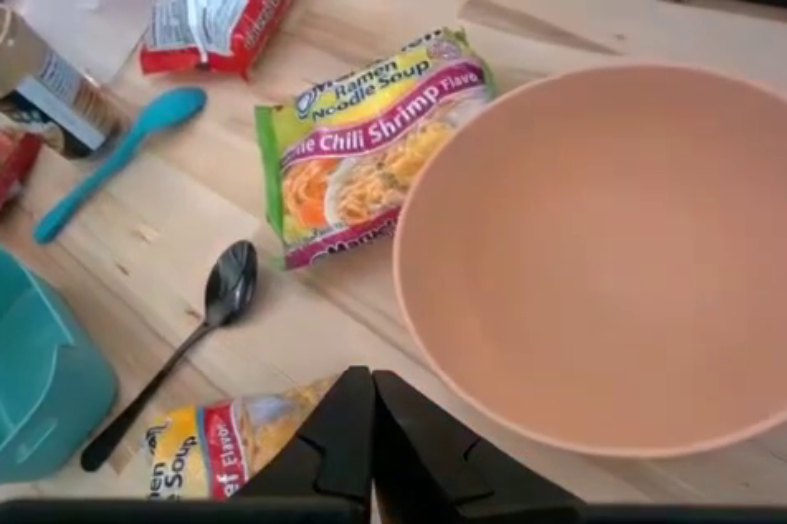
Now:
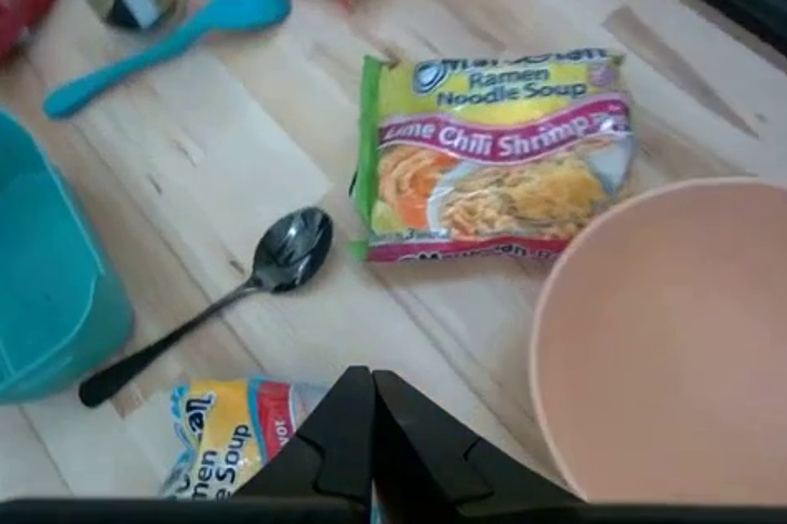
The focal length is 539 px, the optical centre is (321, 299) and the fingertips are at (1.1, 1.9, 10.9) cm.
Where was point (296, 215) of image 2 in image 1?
[228, 251]
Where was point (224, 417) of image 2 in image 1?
[175, 434]
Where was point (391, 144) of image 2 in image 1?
[287, 167]
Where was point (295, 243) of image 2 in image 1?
[226, 273]
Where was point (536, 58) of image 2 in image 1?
[385, 57]
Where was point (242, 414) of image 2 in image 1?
[190, 427]
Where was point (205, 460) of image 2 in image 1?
[156, 472]
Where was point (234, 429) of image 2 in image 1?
[183, 441]
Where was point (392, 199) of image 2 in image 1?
[294, 209]
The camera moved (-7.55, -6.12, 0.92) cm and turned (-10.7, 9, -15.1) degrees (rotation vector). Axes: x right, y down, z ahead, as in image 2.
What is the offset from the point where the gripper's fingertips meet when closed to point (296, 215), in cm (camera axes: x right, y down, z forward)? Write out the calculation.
Same point in image 1: (228, 251)
Lens distortion: small
Without the rotation = (228, 251) rotated by (10.7, -9, 15.1) degrees = (164, 107)
Parallax in x = 164 - 296 = -132 px
Pixels from centre = 164 - 321 = -157 px
Depth = (focal length * move right - pixels from centre * move ahead) / parallax = (539 * (-7.55) - (-157) * 0.92) / (-132) = (-4069.45 - (-144.44)) / (-132) = -3925.01 / (-132) = 29.7 cm
Right of the camera = (x - centre x) * depth / focal length = (296 - 321) * 29.7 / 539 = -1.4 cm
Down from the camera = (y - centre y) * depth / focal length = (215 - 299) * 29.7 / 539 = -4.6 cm
Offset = (right, down, depth) - fingertips = (-1.4, -4.6, 29.7) - (1.1, 1.9, 10.9) = (-2.5, -6.5, 18.8) cm
Between the fingers? no
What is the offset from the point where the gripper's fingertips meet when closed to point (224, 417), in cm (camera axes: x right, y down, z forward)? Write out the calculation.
Same point in image 1: (175, 434)
Lens distortion: small
Without the rotation = (175, 434) rotated by (10.7, -9, 15.1) degrees = (66, 281)
Parallax in x = 66 - 224 = -158 px
Pixels from centre = 66 - 321 = -255 px
Depth = (focal length * move right - pixels from centre * move ahead) / parallax = (539 * (-7.55) - (-255) * 0.92) / (-158) = (-4069.45 - (-234.6)) / (-158) = -3834.85 / (-158) = 24.3 cm
Right of the camera = (x - centre x) * depth / focal length = (224 - 321) * 24.3 / 539 = -4.4 cm
Down from the camera = (y - centre y) * depth / focal length = (417 - 299) * 24.3 / 539 = 5.3 cm
Offset = (right, down, depth) - fingertips = (-4.4, 5.3, 24.3) - (1.1, 1.9, 10.9) = (-5.5, 3.4, 13.4) cm
Between the fingers? no
